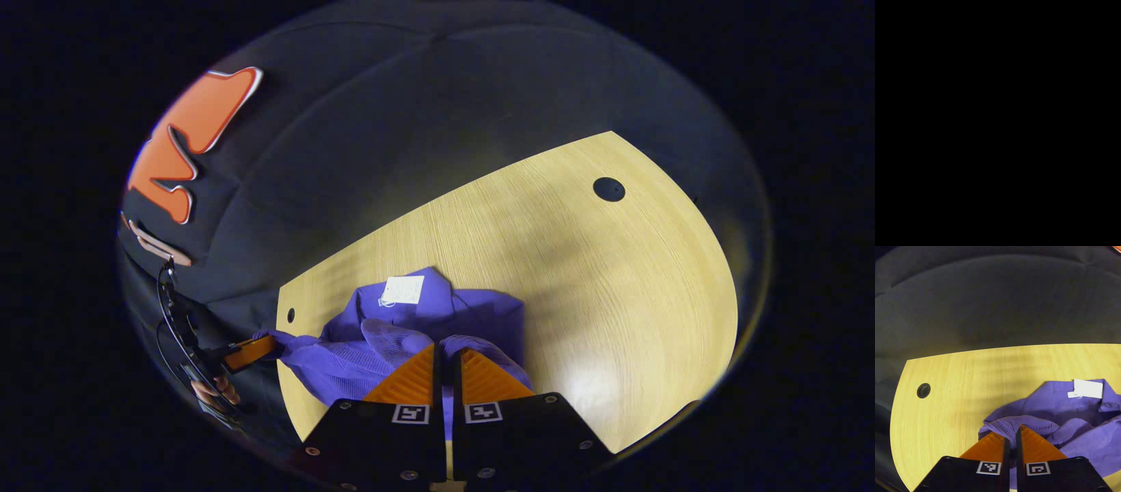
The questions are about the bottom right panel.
Could you estimate how far the light wooden table @ (x=947, y=416) is from the camera, in inches? Just the number.
12.8
Could you estimate how far the spot at (x=992, y=331) is from the camera, in inches? Just the number.
13.0
Could you estimate how far the white tag @ (x=1087, y=388) is from the camera, in inches? Just the number.
11.9
Could you estimate how far the spot at (x=1003, y=429) is from the camera, in inches? Just the number.
4.9
Could you estimate how far the spot at (x=999, y=312) is from the camera, in inches? Just the number.
10.0
